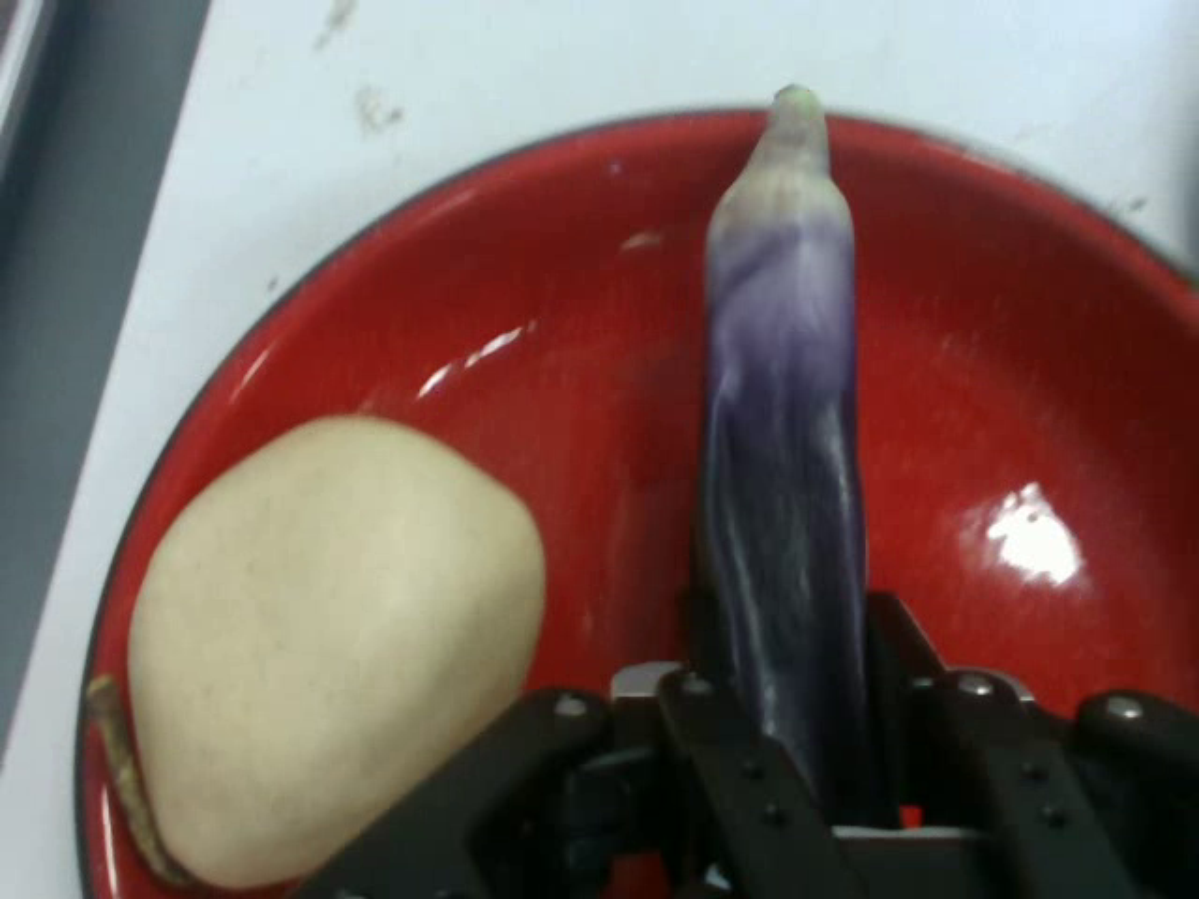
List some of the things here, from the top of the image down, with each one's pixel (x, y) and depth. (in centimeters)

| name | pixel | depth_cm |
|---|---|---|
| red bowl | [1029, 422] | 24.4 |
| beige jicama | [353, 602] | 19.6 |

